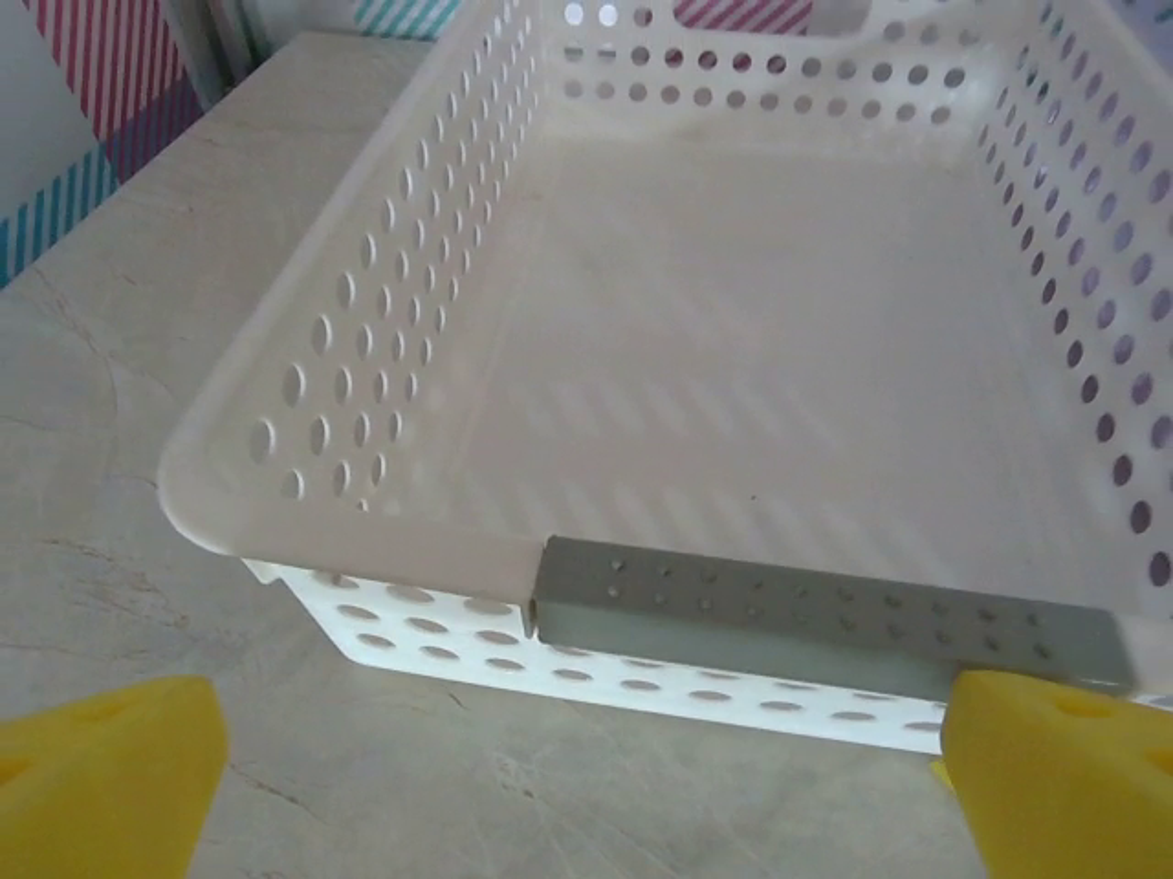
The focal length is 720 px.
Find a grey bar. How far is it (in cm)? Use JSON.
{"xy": [726, 614], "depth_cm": 9.6}
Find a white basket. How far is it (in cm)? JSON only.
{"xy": [783, 301], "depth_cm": 26.0}
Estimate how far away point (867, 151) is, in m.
0.32
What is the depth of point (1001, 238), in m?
0.27
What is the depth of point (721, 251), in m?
0.28
